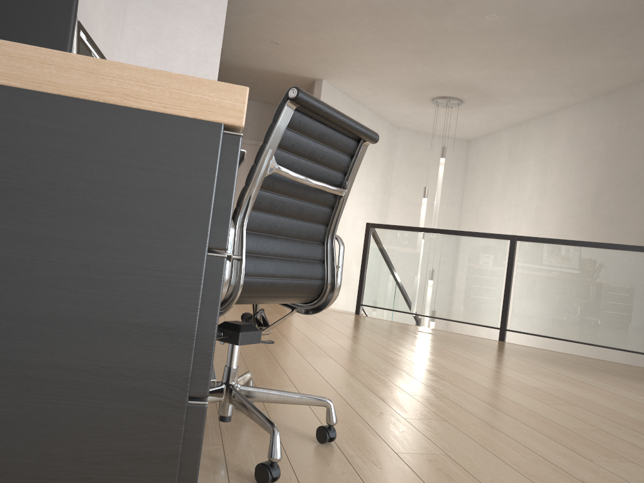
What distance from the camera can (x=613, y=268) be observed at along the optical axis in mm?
4801

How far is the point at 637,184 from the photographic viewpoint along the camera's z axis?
5426 millimetres

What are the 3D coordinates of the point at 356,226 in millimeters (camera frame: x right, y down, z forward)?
(490, -216, 7822)

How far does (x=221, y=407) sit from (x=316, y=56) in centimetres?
499

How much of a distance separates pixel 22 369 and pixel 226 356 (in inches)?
96.3

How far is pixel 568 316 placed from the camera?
495cm

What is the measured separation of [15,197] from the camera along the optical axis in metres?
0.52

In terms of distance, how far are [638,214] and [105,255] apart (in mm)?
5828

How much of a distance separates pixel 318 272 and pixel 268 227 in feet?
0.97

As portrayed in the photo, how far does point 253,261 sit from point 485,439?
1157 mm

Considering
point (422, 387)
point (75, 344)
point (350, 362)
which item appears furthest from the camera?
point (350, 362)

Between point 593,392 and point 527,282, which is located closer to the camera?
point 593,392

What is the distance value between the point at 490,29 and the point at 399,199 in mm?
4041

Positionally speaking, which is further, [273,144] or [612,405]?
[612,405]

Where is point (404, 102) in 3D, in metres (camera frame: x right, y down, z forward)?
(1.08, -1.81, 7.28)

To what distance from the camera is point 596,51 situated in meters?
4.99

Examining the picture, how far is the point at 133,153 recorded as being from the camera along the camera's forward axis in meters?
0.55

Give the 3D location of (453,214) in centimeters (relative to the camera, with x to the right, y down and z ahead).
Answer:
(209, -43, 889)

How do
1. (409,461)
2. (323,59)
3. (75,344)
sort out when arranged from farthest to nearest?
(323,59) → (409,461) → (75,344)

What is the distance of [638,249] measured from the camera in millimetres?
4694

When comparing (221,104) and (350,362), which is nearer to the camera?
(221,104)

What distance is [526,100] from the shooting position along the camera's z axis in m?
6.59

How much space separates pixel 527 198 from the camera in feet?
23.6
